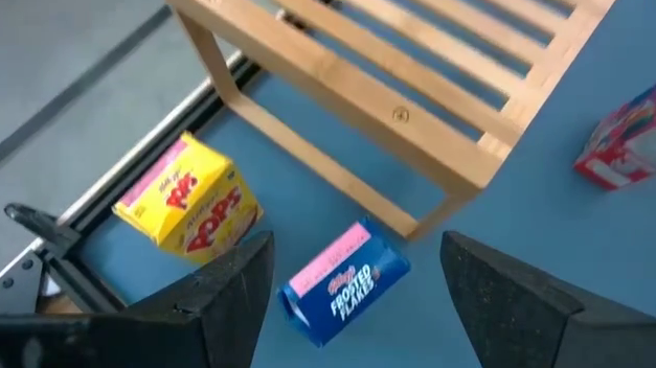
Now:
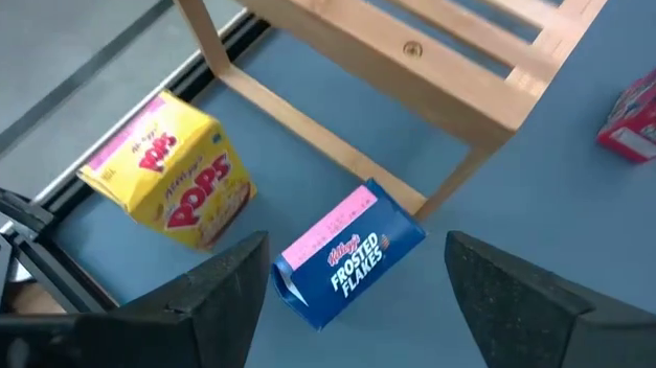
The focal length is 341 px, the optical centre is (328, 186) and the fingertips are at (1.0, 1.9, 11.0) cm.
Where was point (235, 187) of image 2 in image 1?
[245, 212]
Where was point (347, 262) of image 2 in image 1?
[344, 290]
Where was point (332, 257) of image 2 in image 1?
[331, 286]
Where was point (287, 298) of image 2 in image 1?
[293, 320]
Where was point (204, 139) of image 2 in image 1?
[221, 178]
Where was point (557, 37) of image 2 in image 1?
[521, 105]
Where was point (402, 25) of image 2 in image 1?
[393, 92]
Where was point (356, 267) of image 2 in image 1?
[351, 294]
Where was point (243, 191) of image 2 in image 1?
[251, 215]
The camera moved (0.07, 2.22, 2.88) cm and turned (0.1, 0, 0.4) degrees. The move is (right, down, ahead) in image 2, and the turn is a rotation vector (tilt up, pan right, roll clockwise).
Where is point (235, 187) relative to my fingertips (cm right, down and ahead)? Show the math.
Same point in image 1: (245, 212)
Lens distortion: small
Without the rotation = (245, 212) rotated by (-0.1, 0, -0.4) degrees = (245, 213)
Disparity in y = 213 - 187 = 26 px
Pixels from centre = 213 - 186 = 27 px
Depth = (focal length · move down - pixels from centre · move ahead) / disparity = (341 · 2.22 - 27 · 2.88) / 26 = (757.02 - 77.76) / 26 = 679.26 / 26 = 26.1 cm
Right of the camera = (x - centre x) · depth / focal length = (235 - 328) · 26.1 / 341 = -7.1 cm
Down from the camera = (y - centre y) · depth / focal length = (187 - 186) · 26.1 / 341 = 0.1 cm
Offset = (right, down, depth) - fingertips = (-7.1, 0.1, 26.1) - (1.0, 1.9, 11.0) = (-8.1, -1.8, 15.1) cm
Between the fingers? no
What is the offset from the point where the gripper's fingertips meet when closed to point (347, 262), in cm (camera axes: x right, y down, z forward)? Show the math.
Same point in image 1: (344, 290)
Lens distortion: small
Without the rotation = (344, 290) rotated by (-0.1, 0, -0.4) degrees = (345, 291)
Disparity in y = 291 - 262 = 29 px
Pixels from centre = 291 - 186 = 105 px
Depth = (focal length · move down - pixels from centre · move ahead) / disparity = (341 · 2.22 - 105 · 2.88) / 29 = (757.02 - 302.4) / 29 = 454.62 / 29 = 15.7 cm
Right of the camera = (x - centre x) · depth / focal length = (347 - 328) · 15.7 / 341 = 0.9 cm
Down from the camera = (y - centre y) · depth / focal length = (262 - 186) · 15.7 / 341 = 3.5 cm
Offset = (right, down, depth) - fingertips = (0.9, 3.5, 15.7) - (1.0, 1.9, 11.0) = (-0.1, 1.6, 4.7) cm
Between the fingers? no
